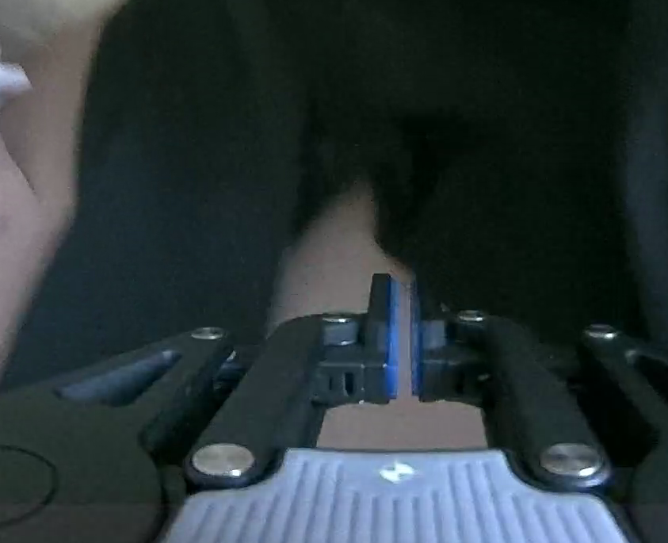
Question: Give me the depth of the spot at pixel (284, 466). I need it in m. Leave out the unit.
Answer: 0.072

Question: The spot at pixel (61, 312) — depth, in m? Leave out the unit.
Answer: 0.322

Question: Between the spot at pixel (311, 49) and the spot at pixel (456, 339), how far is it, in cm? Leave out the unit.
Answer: 31.0

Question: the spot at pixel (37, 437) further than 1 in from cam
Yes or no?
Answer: Yes.

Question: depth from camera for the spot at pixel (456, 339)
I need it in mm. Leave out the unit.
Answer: 109

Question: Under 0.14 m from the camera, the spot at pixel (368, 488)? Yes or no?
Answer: Yes.

